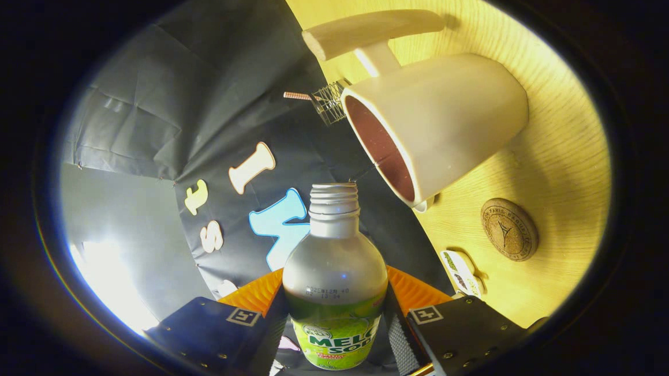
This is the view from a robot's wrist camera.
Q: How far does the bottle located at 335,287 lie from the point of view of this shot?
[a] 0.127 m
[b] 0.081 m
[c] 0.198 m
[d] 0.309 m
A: b
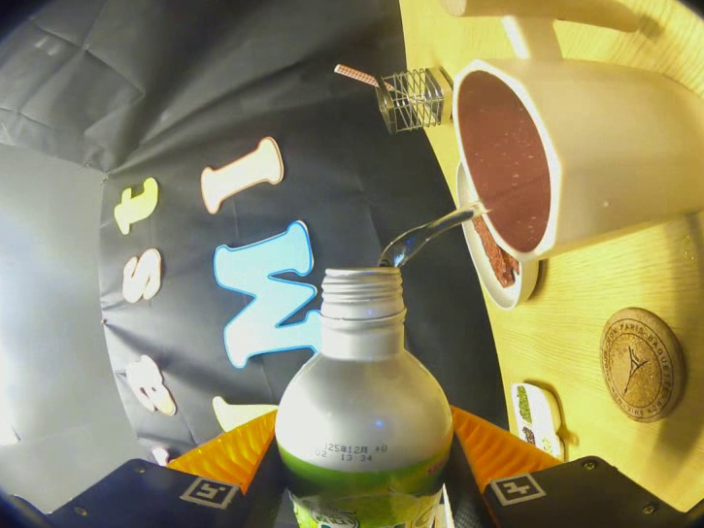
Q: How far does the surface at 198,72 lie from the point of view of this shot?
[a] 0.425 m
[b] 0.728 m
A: b
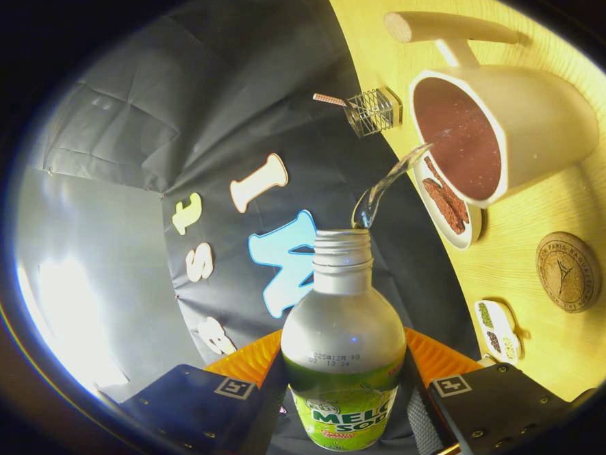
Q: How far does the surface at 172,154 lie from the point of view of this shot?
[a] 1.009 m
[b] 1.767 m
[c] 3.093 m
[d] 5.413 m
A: a
